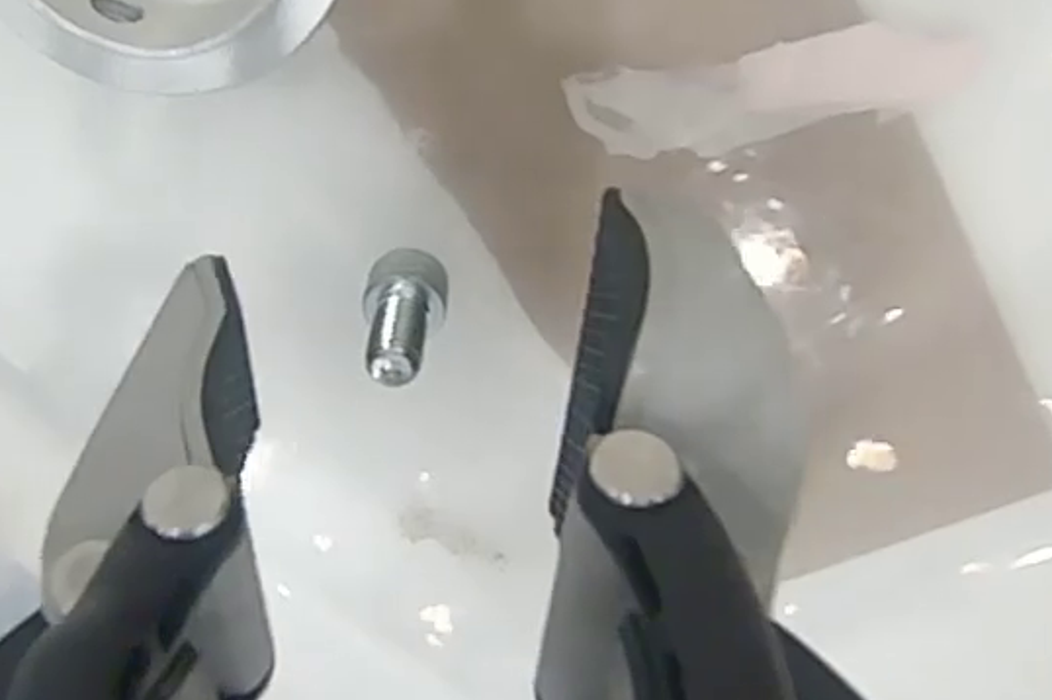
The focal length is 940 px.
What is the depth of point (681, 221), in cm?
11.1
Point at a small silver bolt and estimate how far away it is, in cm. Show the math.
Location: (392, 323)
Endpoints: (381, 383), (418, 251)
Size in the image = √((418 − 381)² + (383 − 251)²) = 137 px
Real size ≈ 2.1 cm
Depth = focal length × real size ÷ size in the image = 940 × 2.1 ÷ 137 = 14.4 cm
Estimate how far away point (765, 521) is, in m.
0.09
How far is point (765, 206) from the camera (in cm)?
13.7
